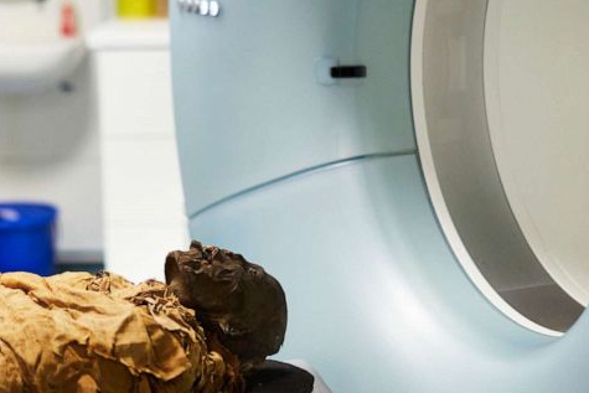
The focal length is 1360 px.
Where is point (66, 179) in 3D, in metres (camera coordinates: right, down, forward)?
(-0.81, -0.06, 4.82)

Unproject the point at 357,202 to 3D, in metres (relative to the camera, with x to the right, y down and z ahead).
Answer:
(0.11, 0.01, 2.41)

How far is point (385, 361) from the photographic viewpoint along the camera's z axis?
7.37 feet

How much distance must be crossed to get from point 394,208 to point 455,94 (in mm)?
263

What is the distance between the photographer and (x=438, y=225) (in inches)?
96.7

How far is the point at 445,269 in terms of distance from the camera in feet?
7.83

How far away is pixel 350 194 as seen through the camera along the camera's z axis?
2.42 meters

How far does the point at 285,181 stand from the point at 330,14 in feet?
1.06

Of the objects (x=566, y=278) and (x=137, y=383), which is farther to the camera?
(x=566, y=278)

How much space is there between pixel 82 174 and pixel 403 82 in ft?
8.23

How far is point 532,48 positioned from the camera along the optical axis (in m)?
2.47

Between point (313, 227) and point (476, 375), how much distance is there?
1.64 feet

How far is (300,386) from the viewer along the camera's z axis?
2.12m

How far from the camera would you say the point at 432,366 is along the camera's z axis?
7.11 ft

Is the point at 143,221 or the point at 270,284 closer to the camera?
the point at 270,284

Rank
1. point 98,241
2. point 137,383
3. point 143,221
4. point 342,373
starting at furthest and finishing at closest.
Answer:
point 98,241 → point 143,221 → point 342,373 → point 137,383

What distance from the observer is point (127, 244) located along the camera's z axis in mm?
4142

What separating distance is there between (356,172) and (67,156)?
2.54 metres

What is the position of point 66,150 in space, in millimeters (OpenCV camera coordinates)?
(-809, -163, 4799)

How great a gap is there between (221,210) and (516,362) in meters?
0.86

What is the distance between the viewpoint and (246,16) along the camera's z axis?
8.40 ft

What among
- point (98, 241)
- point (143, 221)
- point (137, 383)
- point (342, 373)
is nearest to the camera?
point (137, 383)

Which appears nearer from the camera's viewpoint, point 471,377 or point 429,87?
point 471,377
